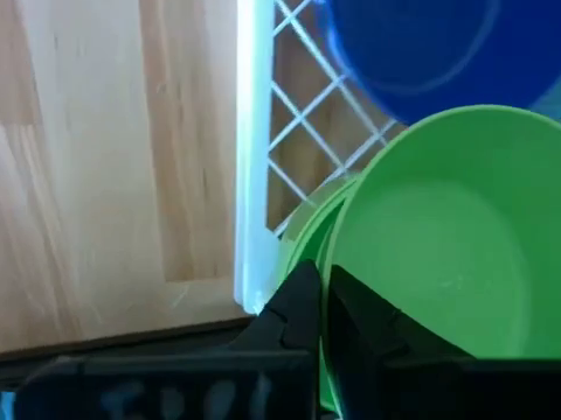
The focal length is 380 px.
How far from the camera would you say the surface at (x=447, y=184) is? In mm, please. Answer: 133 mm
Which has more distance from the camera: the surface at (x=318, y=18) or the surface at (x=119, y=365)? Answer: The surface at (x=318, y=18)
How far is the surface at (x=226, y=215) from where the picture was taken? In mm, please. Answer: 201 mm
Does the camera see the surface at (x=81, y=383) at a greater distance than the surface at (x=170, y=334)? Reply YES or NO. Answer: NO
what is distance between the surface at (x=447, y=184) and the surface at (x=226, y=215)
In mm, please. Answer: 111 mm
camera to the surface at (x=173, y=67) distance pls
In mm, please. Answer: 170 mm
